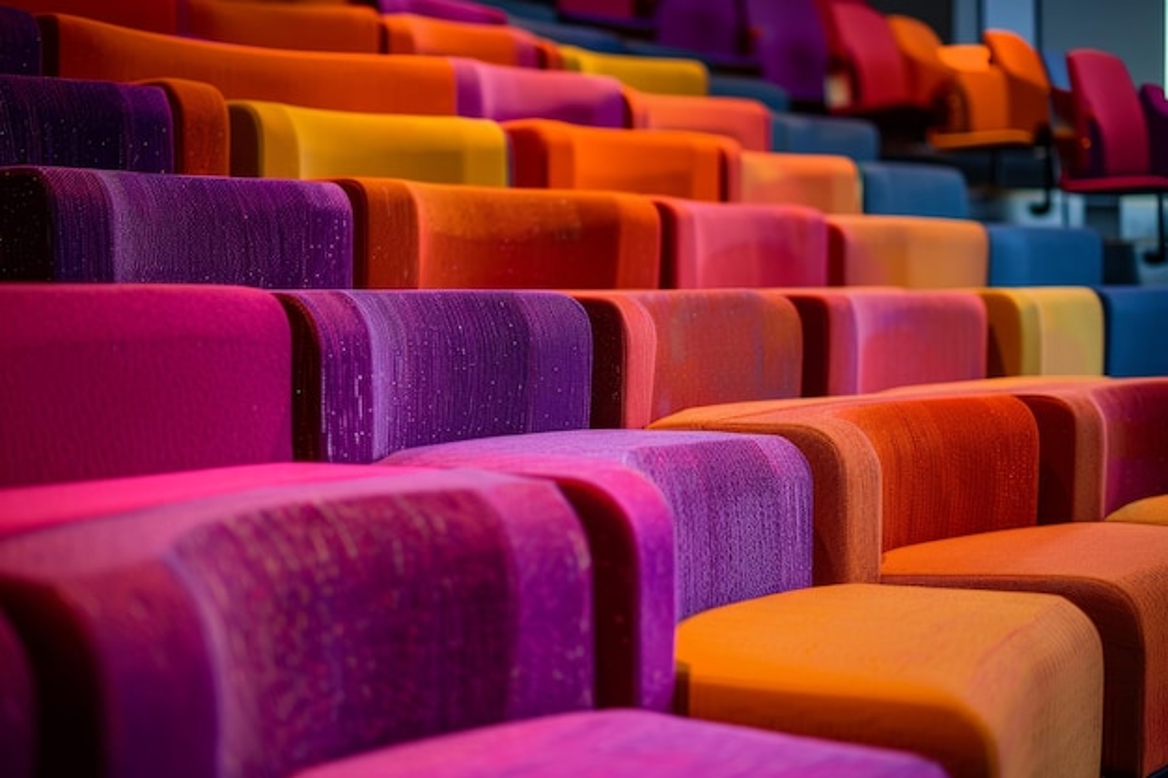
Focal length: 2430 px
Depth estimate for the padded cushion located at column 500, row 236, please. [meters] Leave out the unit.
4.575

